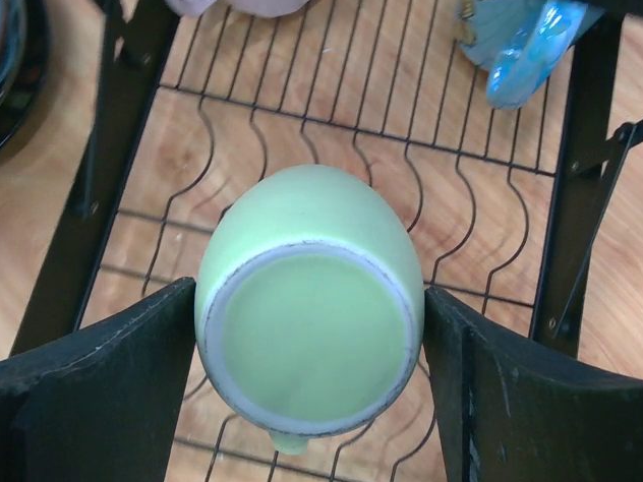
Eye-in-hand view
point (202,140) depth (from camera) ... 0.31m
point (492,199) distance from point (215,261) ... 0.25m
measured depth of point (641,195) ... 0.31m
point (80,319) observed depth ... 0.27m
